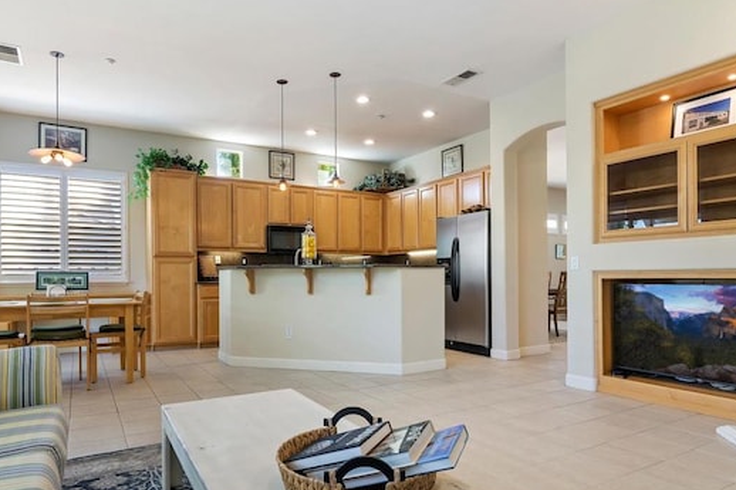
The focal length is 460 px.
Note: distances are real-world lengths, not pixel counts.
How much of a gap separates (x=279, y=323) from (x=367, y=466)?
3.86 metres

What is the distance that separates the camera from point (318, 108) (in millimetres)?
5725

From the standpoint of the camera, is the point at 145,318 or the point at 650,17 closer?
the point at 650,17

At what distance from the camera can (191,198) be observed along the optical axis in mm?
6238

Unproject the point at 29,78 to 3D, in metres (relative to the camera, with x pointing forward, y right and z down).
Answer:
(4.55, -3.49, -1.71)

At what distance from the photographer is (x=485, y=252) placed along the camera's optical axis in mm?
5688

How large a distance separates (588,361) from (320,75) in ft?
12.2

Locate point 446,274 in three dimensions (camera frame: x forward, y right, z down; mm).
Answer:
(6202, 1040, 409)

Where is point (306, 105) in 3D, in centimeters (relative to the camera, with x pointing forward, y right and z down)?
(561, -77, -169)

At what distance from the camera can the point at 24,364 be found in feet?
6.29

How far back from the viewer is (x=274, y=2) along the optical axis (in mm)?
3475

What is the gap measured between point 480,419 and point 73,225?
5.66 m

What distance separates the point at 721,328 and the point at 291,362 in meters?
3.62

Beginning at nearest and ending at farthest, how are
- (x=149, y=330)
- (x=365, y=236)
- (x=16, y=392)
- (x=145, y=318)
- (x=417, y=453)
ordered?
(x=417, y=453) → (x=16, y=392) → (x=145, y=318) → (x=149, y=330) → (x=365, y=236)

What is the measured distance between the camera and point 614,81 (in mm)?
3903

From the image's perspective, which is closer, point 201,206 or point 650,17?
point 650,17

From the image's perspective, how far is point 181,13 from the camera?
3.55 m

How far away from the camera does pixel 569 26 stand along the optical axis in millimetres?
4014

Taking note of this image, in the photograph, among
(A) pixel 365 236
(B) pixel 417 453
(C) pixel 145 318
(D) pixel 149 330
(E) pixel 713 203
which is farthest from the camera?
(A) pixel 365 236

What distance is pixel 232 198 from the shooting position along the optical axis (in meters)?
6.69

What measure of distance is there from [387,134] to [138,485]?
574 centimetres

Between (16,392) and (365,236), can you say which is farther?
(365,236)

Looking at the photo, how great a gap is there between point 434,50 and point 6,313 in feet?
14.6
